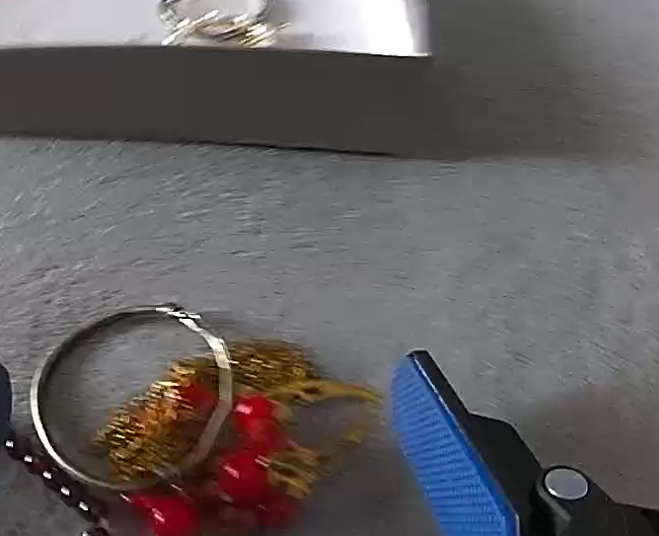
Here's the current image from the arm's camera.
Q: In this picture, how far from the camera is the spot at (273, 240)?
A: Estimated at 0.166 metres.
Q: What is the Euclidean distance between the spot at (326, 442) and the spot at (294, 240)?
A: I get 0.059 metres.
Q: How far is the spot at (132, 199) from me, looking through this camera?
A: Its depth is about 0.169 metres.
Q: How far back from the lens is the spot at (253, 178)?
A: The camera is 0.180 metres from the spot at (253, 178).
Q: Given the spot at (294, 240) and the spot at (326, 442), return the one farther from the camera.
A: That would be the spot at (294, 240).
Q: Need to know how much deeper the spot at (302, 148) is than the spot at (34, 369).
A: Roughly 0.059 metres farther from the camera.
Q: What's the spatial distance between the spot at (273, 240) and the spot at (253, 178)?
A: Just about 0.025 metres.
